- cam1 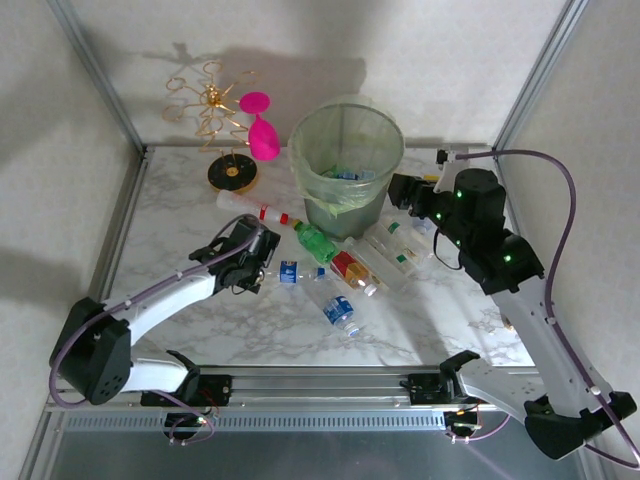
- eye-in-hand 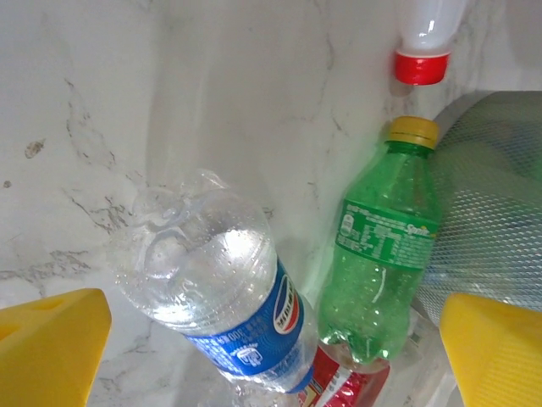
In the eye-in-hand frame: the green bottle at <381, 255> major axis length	6.4 in
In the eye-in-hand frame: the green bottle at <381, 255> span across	2.3 in
